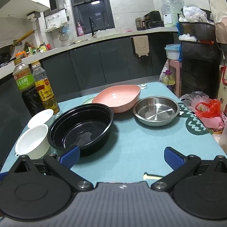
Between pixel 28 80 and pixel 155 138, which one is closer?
pixel 155 138

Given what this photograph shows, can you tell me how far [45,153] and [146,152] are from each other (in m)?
0.244

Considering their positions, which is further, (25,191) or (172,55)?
(172,55)

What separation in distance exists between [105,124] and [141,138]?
10.1 cm

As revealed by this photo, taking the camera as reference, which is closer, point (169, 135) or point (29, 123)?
point (169, 135)

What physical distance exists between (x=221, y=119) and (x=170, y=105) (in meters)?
0.664

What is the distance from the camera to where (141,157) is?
0.237 metres

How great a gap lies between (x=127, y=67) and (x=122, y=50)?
24.7 cm

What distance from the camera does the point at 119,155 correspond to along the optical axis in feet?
0.835

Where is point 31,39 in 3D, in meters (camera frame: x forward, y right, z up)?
(1.324, -1.170, 1.035)

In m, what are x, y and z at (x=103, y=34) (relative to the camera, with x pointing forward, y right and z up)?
(1.867, -0.185, 1.311)

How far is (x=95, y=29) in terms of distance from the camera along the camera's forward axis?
1871mm

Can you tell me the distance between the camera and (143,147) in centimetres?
25.9

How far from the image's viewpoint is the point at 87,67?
5.471 ft

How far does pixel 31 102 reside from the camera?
0.433 meters

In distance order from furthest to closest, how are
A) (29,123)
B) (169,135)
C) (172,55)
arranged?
(172,55), (29,123), (169,135)

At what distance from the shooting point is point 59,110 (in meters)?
0.488

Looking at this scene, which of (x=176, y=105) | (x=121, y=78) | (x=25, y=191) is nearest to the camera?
(x=25, y=191)

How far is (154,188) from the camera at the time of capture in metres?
0.052

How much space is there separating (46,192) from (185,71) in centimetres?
126.0

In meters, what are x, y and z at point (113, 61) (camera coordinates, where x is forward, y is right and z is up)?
(1.642, -0.003, 0.690)

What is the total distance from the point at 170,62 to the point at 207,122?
2.413ft

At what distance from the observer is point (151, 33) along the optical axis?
1.421 metres
